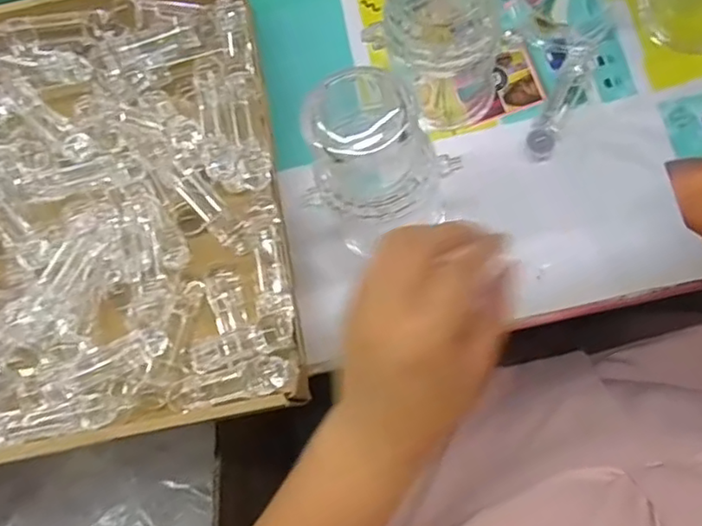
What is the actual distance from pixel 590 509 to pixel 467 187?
0.228 meters

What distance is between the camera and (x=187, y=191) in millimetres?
441

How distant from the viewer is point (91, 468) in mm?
703

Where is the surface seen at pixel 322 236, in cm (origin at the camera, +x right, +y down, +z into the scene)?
(-1.8, -2.1, 45.5)

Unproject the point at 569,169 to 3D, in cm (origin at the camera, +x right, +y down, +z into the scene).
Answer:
(16.0, -6.8, 43.5)

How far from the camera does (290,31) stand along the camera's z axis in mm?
499

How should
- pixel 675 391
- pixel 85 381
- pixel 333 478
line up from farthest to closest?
pixel 675 391 > pixel 85 381 > pixel 333 478

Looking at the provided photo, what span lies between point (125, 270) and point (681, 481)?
0.364 m

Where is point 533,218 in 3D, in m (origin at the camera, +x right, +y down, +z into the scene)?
(0.132, -0.033, 0.432)

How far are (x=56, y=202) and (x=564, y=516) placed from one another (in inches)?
15.36

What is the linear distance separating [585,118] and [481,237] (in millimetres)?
207

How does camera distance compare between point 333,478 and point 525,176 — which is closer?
point 333,478

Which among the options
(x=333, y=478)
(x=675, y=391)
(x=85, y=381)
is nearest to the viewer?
(x=333, y=478)

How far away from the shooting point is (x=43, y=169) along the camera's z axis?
1.512 feet

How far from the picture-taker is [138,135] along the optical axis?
0.471 meters

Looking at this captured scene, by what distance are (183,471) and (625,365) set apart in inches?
16.67

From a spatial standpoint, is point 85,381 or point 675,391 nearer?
point 85,381

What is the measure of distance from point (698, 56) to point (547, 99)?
12.6 cm

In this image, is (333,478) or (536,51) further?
(536,51)

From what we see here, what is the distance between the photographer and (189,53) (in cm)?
47.6

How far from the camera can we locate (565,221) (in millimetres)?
429

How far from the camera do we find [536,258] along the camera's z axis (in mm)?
434

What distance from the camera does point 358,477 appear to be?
327 mm
